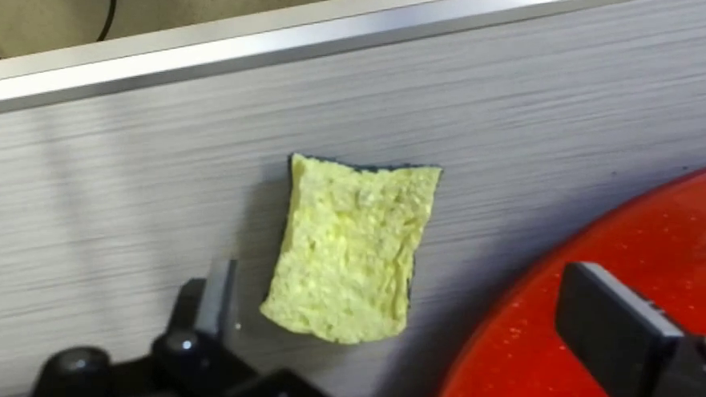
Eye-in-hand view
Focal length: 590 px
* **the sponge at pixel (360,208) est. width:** 4.8 cm.
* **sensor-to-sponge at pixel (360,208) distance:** 21.0 cm.
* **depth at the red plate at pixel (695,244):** 22.3 cm.
